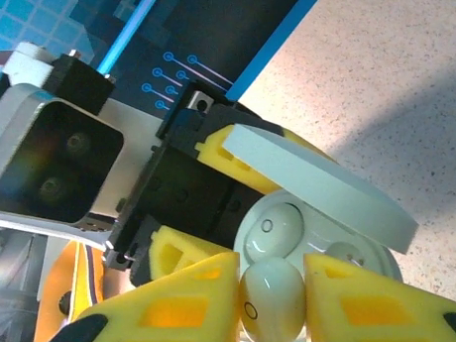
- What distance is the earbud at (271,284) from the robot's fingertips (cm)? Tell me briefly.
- approx 1 cm
